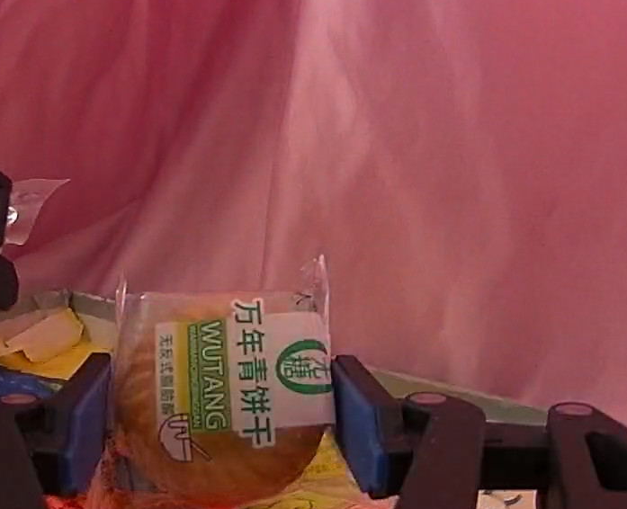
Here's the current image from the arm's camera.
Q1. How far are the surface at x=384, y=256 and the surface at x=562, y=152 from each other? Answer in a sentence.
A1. My estimate is 11.3 centimeters.

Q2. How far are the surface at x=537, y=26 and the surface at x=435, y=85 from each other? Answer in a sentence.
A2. My estimate is 6.7 centimeters.

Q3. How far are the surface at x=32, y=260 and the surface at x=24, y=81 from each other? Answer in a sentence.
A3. My estimate is 13.5 centimeters.

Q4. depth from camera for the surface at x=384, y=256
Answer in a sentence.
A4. I'd estimate 36.6 centimeters.

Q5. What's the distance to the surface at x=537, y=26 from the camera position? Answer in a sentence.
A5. It's roughly 33.0 centimeters from the lens.

